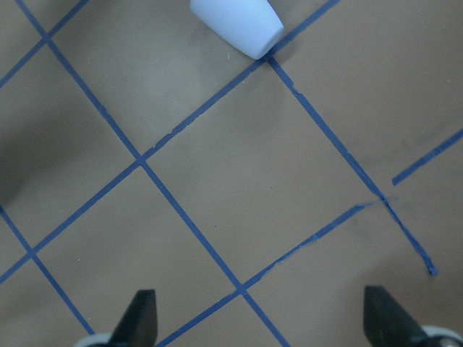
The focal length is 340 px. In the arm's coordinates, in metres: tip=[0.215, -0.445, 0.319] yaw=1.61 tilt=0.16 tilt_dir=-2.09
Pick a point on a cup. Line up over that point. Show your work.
Cup: at (235, 22)
Going straight down, the gripper lands at: (273, 210)
Offset right in the picture ≈ -0.039 m
Offset up in the picture ≈ 0.237 m
Picture right, in the arm's axes = (cos(yaw), sin(yaw)) = (cos(1.61), sin(1.61)) = (-0.039, 0.999)
Picture up, in the arm's axes = (-sin(yaw), cos(yaw)) = (-0.999, -0.039)
Move = offset right × picture right + offset up × picture up = -0.039 × (-0.039, 0.999) + 0.237 × (-0.999, -0.039) = (-0.235, -0.048) m
Target = tip + move = (0.215, -0.445) + (-0.235, -0.048) = (-0.020, -0.493) m
Distance to move = √((-0.235)² + (-0.048)²) = 0.240 m
Lined up before the move (within 0.02 m)? 0.240 ≥ 0.02, so no
